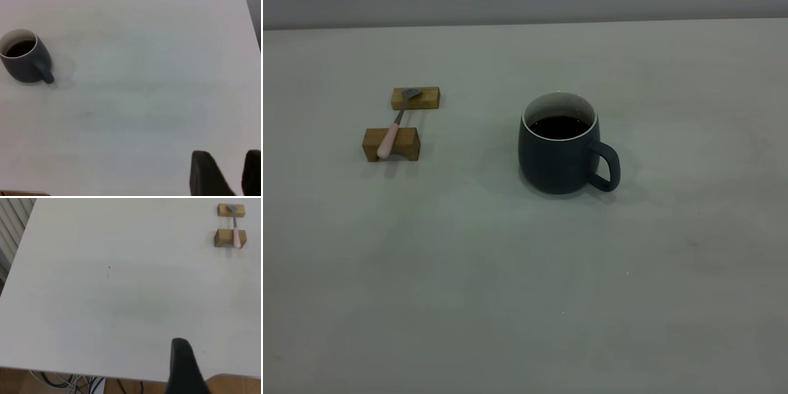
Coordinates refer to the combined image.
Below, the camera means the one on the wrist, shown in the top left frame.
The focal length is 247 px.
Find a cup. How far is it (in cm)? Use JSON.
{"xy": [24, 61], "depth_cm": 49.3}
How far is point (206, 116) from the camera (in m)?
0.52
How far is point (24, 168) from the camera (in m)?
0.46
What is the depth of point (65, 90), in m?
0.55
